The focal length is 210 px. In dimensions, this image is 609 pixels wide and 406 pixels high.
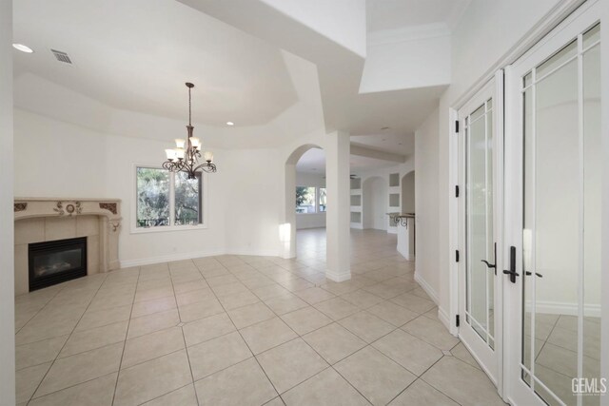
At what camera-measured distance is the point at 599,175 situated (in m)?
1.06

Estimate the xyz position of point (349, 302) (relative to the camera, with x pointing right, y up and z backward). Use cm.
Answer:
(65, -144, -302)

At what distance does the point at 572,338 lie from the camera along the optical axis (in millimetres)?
1153

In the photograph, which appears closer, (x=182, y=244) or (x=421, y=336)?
(x=421, y=336)

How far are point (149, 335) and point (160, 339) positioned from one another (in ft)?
0.63

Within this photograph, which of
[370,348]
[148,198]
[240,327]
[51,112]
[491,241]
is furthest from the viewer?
[148,198]

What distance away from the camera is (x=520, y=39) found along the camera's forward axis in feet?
4.35

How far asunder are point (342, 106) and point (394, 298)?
2.86 meters

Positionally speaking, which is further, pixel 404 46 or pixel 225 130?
pixel 225 130

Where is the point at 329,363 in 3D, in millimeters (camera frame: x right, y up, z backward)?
(226, -1444, -1876)

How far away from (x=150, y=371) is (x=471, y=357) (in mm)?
2886

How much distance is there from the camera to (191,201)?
5.61m

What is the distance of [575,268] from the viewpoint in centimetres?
116

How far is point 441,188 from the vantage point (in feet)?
8.01

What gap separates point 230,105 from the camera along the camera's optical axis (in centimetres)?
395

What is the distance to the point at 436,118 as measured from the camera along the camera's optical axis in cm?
282

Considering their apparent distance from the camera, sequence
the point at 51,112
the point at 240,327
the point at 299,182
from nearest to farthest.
the point at 240,327 → the point at 51,112 → the point at 299,182

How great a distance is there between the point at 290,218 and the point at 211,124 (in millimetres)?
2969

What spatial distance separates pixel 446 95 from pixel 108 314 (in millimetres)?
4961

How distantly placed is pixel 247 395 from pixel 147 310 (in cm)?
214

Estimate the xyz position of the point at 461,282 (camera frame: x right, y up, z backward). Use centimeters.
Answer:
(159, -81, -212)

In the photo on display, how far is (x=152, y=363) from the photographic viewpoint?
1.90 m

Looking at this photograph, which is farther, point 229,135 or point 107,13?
point 229,135
